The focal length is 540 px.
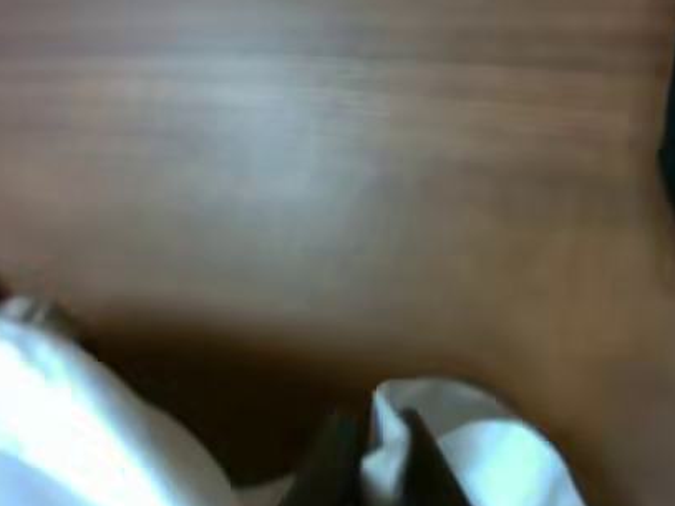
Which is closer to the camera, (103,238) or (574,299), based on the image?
(574,299)

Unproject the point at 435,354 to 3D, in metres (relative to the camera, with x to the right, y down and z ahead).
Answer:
(0.039, 0.040, 0.210)

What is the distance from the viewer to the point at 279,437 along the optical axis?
253 mm

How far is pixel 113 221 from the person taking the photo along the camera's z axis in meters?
0.291

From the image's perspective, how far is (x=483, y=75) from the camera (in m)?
0.188

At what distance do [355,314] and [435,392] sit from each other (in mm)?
46

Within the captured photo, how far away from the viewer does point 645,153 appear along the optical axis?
16.5cm

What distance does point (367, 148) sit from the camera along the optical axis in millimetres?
214

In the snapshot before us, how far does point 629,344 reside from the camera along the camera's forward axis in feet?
0.573

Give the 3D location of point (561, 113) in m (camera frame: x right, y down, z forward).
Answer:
(0.077, -0.048, 0.177)

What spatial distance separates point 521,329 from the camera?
192mm

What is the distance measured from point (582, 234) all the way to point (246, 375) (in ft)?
0.534

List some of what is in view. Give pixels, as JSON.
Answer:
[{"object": "white T-shirt", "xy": [481, 460]}]

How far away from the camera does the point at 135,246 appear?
28.4 centimetres

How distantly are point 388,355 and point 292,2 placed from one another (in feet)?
0.498

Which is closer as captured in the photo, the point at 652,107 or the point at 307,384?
the point at 652,107

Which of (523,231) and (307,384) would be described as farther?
(307,384)

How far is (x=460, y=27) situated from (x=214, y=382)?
195 millimetres
